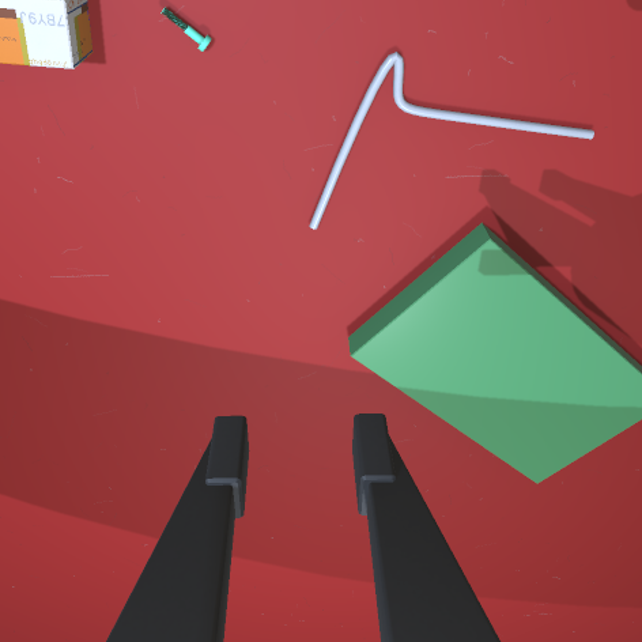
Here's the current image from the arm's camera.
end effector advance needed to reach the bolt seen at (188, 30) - 28.8 centimetres.
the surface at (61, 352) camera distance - 48.5 centimetres.
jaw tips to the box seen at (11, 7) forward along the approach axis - 25.7 centimetres.
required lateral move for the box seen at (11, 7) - Left.
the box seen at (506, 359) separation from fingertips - 38.6 centimetres.
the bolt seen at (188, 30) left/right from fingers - Left by 6.2 centimetres.
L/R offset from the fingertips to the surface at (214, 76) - Left by 5.1 centimetres.
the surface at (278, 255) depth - 44.1 centimetres.
